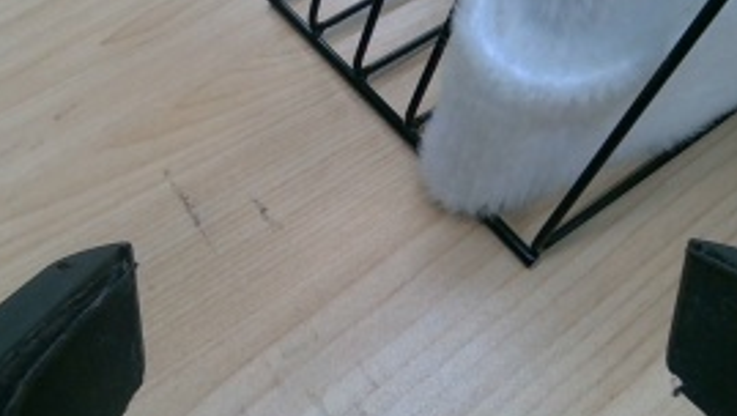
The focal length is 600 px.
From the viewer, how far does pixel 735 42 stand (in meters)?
0.173

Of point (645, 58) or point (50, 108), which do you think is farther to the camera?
point (50, 108)

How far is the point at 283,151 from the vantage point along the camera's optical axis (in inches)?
8.63

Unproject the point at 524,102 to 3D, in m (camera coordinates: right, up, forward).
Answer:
(0.038, 0.025, 0.147)

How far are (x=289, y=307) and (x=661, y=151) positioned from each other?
135 mm

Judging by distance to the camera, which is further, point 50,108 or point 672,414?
point 50,108

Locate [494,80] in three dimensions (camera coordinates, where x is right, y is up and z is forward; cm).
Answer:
(3.0, 3.1, 14.6)

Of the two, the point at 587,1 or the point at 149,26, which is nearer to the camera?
the point at 587,1

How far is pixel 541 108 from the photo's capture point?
148mm

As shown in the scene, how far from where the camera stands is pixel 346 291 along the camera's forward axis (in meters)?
0.190

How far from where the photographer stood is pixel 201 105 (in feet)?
0.765

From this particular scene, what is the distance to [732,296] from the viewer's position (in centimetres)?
8.3

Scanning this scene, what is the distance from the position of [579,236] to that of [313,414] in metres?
0.101

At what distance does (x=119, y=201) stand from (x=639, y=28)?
0.174 m

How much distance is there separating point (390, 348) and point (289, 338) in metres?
0.032

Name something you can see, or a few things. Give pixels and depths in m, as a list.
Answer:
- rack [363,45]: 0.225 m
- hat [565,56]: 0.142 m

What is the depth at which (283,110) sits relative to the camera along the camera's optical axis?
0.752ft

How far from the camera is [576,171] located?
183 millimetres
